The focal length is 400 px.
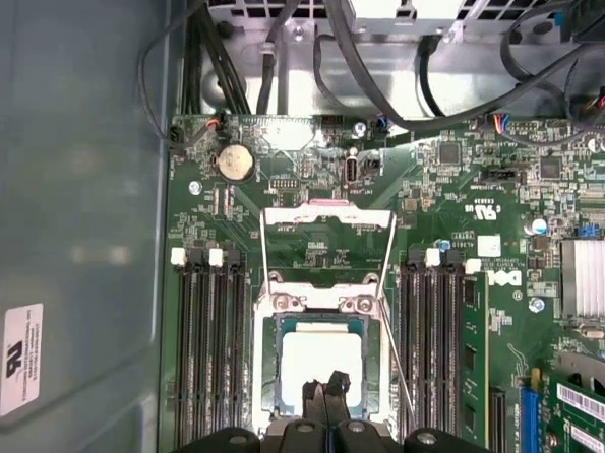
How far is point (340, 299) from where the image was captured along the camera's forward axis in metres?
0.22

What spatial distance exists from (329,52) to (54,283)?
20.5cm

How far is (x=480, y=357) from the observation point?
0.20m

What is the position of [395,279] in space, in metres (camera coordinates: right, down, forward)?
(0.053, 0.030, 0.229)

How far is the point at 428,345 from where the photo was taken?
0.22 metres

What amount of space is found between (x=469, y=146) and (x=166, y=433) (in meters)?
0.24

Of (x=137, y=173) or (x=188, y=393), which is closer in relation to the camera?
(x=137, y=173)

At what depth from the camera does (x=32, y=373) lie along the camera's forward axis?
123 mm

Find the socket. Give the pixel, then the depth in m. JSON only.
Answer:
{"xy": [280, 307], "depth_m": 0.224}

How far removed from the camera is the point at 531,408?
215 millimetres

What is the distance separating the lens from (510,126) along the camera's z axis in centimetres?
23.7

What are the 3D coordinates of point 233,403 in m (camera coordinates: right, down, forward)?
(-0.039, 0.100, 0.224)

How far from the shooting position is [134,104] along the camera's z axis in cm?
19.6

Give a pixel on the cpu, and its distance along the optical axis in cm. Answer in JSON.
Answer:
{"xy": [319, 352], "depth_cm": 21.9}

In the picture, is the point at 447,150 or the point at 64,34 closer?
the point at 64,34

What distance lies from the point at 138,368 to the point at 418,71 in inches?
9.31

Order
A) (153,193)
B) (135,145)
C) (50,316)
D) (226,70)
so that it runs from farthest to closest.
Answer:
(226,70) → (153,193) → (135,145) → (50,316)

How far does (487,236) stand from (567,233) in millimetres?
47

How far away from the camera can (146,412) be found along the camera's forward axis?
216 millimetres
